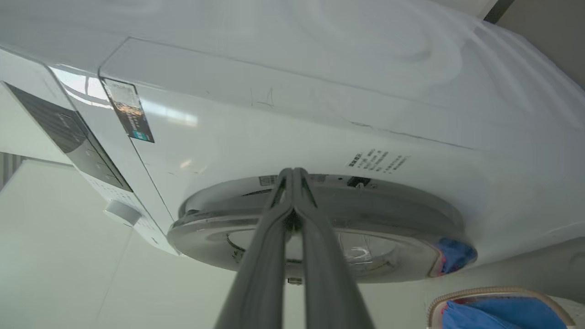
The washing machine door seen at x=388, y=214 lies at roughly 0.217 m from the camera.
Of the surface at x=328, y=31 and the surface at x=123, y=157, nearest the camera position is the surface at x=123, y=157.
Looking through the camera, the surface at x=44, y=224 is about 0.894 m away.
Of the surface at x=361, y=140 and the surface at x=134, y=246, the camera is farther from the surface at x=134, y=246.
